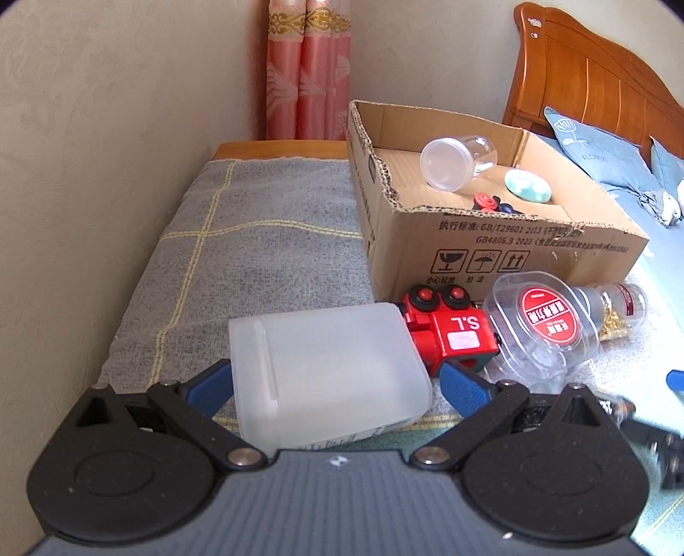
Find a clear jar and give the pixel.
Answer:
[460,161]

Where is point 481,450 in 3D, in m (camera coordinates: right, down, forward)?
(0.031, 0.035, 0.057)

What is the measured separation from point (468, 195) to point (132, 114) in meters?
0.314

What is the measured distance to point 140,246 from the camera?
0.744 feet

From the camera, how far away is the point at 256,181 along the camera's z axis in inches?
11.93

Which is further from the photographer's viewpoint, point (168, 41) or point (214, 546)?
point (168, 41)

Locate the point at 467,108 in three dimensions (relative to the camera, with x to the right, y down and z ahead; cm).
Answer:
(56.6, -78.2, 115.0)

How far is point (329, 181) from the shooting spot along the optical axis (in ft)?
1.009

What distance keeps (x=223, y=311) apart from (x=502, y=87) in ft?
4.809

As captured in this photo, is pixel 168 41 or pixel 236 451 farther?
pixel 168 41

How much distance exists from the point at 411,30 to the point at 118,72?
1.223m

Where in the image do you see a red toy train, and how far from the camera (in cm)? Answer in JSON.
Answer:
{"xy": [449, 336], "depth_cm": 16.2}

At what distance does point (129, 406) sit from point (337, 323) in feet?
0.302

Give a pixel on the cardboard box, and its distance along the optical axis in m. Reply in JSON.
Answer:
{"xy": [505, 252], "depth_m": 0.174}

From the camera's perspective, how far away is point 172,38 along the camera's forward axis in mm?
207

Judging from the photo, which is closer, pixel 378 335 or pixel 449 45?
pixel 378 335

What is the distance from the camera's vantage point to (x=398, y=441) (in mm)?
145

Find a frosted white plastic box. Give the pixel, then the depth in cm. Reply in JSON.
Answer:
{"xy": [325, 372], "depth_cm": 12.4}

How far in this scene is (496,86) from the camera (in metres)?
1.052

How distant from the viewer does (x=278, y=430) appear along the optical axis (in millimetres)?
108

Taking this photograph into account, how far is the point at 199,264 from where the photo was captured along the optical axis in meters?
0.219
